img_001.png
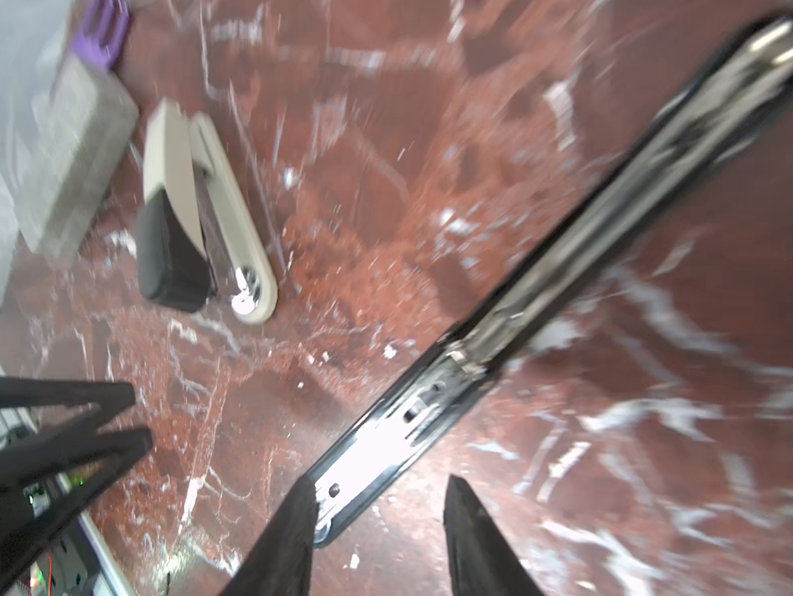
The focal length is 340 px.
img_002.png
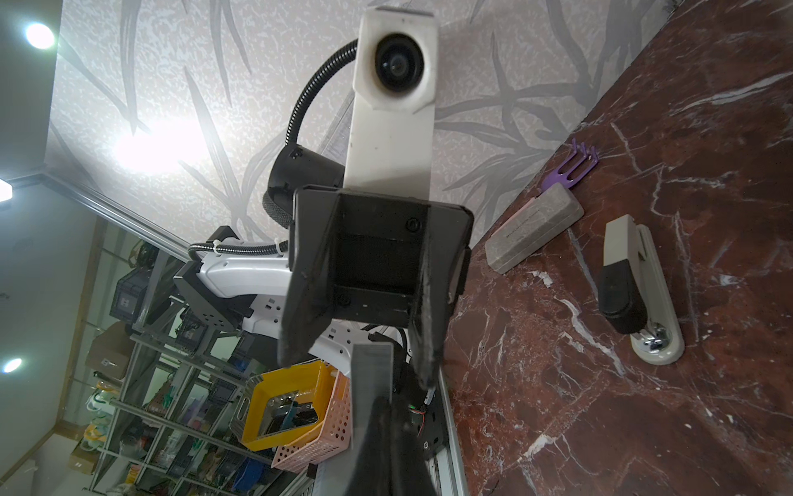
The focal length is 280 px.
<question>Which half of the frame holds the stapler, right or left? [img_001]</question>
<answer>Left</answer>
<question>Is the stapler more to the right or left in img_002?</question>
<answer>Right</answer>
